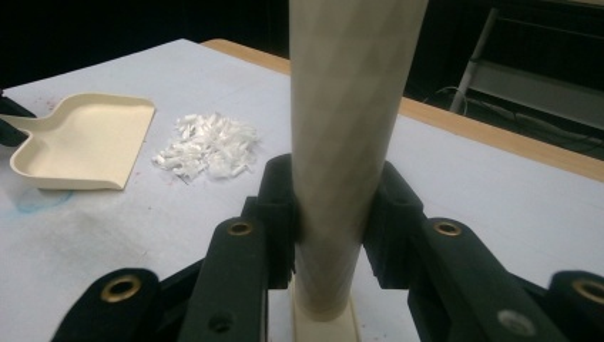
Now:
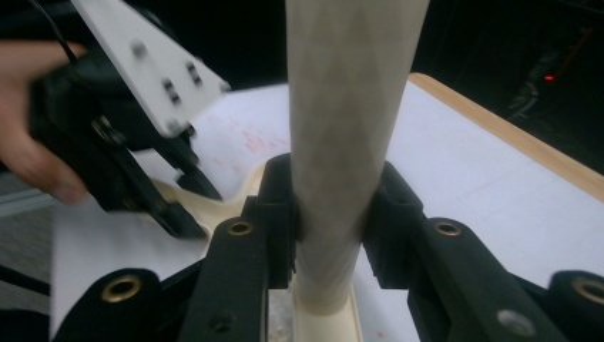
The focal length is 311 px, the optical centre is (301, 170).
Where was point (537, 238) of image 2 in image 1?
[258, 109]
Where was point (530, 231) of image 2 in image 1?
[256, 107]
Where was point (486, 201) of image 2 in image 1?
[232, 99]
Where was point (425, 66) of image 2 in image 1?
[264, 41]
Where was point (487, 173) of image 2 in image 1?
[239, 84]
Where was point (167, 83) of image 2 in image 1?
out of view
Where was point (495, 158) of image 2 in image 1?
[248, 76]
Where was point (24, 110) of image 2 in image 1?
out of view
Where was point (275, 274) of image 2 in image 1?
on the gripper
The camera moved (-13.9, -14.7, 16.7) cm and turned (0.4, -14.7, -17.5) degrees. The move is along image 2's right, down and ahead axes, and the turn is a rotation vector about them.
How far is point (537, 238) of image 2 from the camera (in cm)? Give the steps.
Match in image 1: (258, 109)
Lens distortion: small
With the camera's turn undone = (258, 109) rotated by (-0.4, 14.7, 17.5) degrees = (357, 113)
Disparity in x = 357 - 537 = -180 px
Pixels from centre = 357 - 301 = 56 px
Depth = (focal length * move right - pixels from centre * move ahead) / disparity = (311 * (-13.9) - 56 * 16.7) / (-180) = (-4322.9 - 935.2) / (-180) = -5258.1 / (-180) = 29.2 cm
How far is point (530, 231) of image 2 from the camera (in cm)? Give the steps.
Match in image 1: (256, 107)
Lens distortion: small
With the camera's turn undone = (256, 107) rotated by (-0.4, 14.7, 17.5) degrees = (356, 111)
Disparity in x = 356 - 530 = -174 px
Pixels from centre = 356 - 301 = 55 px
Depth = (focal length * move right - pixels from centre * move ahead) / disparity = (311 * (-13.9) - 55 * 16.7) / (-174) = (-4322.9 - 918.5) / (-174) = -5241.4 / (-174) = 30.1 cm
